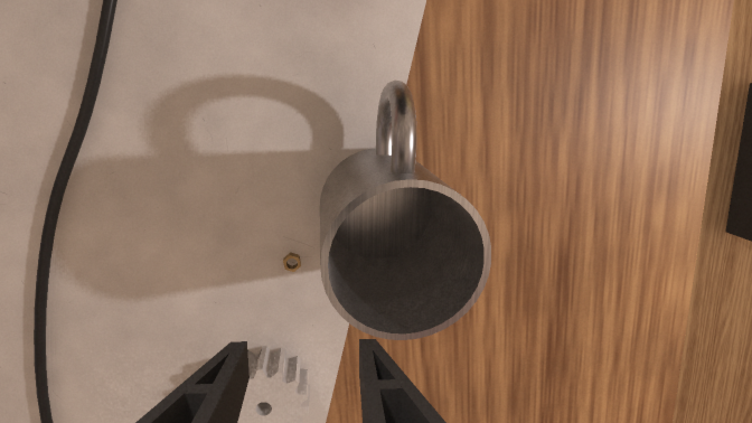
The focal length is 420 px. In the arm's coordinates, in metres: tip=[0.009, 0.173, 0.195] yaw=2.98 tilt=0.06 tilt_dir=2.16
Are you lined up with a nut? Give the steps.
Nut: at (292, 266)
Going straight down, the gripper lands at: (311, 216)
Gap right in the image ≈ -0.012 m
Gap up in the image ≈ -0.030 m
Image right, in the arm's axes = (cos(yaw), sin(yaw)) = (cos(2.98), sin(2.98)) = (-0.987, 0.161)
Image up, in the arm's axes = (-sin(yaw), cos(yaw)) = (-0.161, -0.987)
Move = gap right × image right + gap up × image up = -0.012 × (-0.987, 0.161) + (-0.030) × (-0.161, -0.987) = (0.017, 0.028) m
Goal = tip + move = (0.009, 0.173) + (0.017, 0.028) = (0.026, 0.201) m
Distance to move = √(0.017² + 0.028²) = 0.033 m
Lined up (within 0.02 m)? 0.033 ≥ 0.02, so no
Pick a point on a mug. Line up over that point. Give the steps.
Mug: at (398, 235)
Going straight down, the gripper lands at: (311, 216)
Gap right in the image ≈ 0.052 m
Gap up in the image ≈ -0.012 m
Image right, in the arm's axes = (cos(yaw), sin(yaw)) = (cos(2.98), sin(2.98)) = (-0.987, 0.161)
Image up, in the arm's axes = (-sin(yaw), cos(yaw)) = (-0.161, -0.987)
Move = gap right × image right + gap up × image up = 0.052 × (-0.987, 0.161) + (-0.012) × (-0.161, -0.987) = (-0.049, 0.020) m
Goal = tip + move = (0.009, 0.173) + (-0.049, 0.020) = (-0.040, 0.193) m
Distance to move = √((-0.049)² + 0.020²) = 0.053 m
Already lined up (within 0.02 m)? 0.053 ≥ 0.02, so no
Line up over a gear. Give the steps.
Gear: at (280, 395)
Going straight down, the gripper lands at: (311, 216)
Gap right in the image ≈ -0.022 m
Gap up in the image ≈ -0.104 m
Image right, in the arm's axes = (cos(yaw), sin(yaw)) = (cos(2.98), sin(2.98)) = (-0.987, 0.161)
Image up, in the arm's axes = (-sin(yaw), cos(yaw)) = (-0.161, -0.987)
Move = gap right × image right + gap up × image up = -0.022 × (-0.987, 0.161) + (-0.104) × (-0.161, -0.987) = (0.038, 0.099) m
Goal = tip + move = (0.009, 0.173) + (0.038, 0.099) = (0.047, 0.272) m
Distance to move = √(0.038² + 0.099²) = 0.106 m
Already lined up (within 0.02 m)? 0.106 ≥ 0.02, so no
